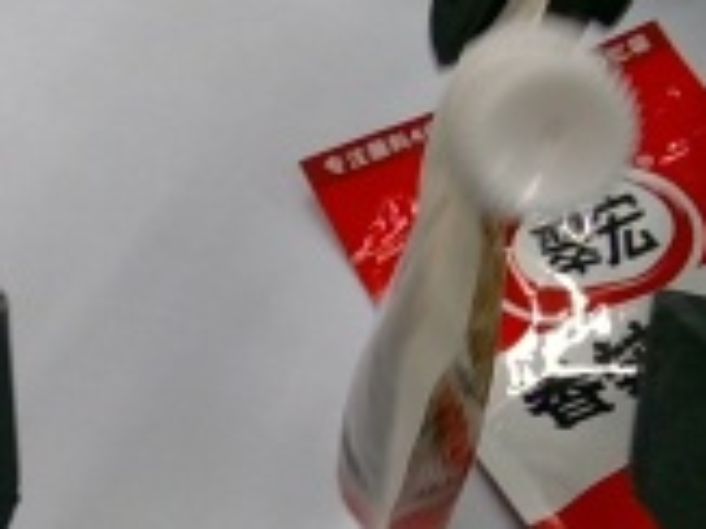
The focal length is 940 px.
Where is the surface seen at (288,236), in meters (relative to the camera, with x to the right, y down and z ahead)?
(-0.025, -0.010, 0.354)

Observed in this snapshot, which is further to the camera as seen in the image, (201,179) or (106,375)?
(201,179)

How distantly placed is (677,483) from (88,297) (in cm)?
26.9

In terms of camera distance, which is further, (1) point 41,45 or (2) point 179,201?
(1) point 41,45

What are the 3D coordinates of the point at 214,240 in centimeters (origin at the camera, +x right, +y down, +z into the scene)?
(-5.3, -0.9, 35.2)

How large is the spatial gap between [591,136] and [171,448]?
0.700ft

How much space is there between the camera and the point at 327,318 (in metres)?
0.33

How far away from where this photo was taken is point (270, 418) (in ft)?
1.00

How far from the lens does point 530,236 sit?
34.9cm

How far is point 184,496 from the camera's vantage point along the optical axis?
0.941 ft

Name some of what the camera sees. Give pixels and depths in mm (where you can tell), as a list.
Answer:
- pouch [422,409]
- white cap [534,119]: 116 mm

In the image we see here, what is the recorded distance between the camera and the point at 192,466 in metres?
0.29

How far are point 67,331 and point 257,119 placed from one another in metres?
0.12

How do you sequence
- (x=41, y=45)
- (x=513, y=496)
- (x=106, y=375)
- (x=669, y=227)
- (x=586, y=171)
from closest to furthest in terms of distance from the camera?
1. (x=586, y=171)
2. (x=513, y=496)
3. (x=106, y=375)
4. (x=669, y=227)
5. (x=41, y=45)

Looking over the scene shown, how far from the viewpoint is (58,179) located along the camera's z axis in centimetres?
37.3

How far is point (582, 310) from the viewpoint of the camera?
32.7cm

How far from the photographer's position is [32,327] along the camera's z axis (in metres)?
0.33

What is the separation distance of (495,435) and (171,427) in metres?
0.10
